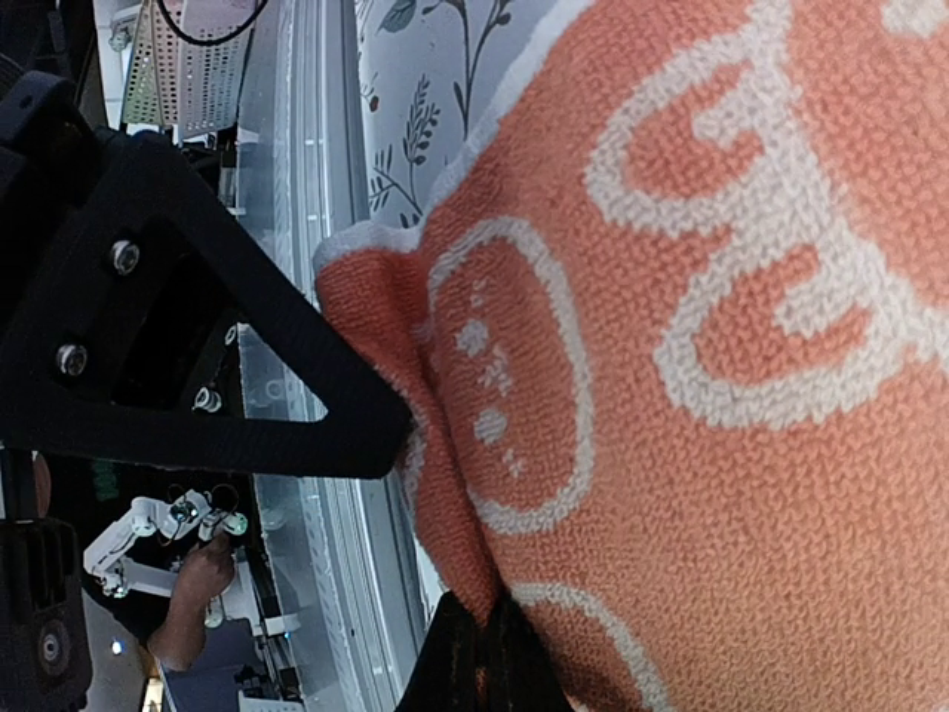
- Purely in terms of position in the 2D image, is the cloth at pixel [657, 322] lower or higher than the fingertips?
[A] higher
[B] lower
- [A]
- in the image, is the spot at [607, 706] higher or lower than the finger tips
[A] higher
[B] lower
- [B]
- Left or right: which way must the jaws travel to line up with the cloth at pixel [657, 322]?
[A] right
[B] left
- [A]
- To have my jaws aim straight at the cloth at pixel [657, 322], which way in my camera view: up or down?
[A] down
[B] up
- [B]
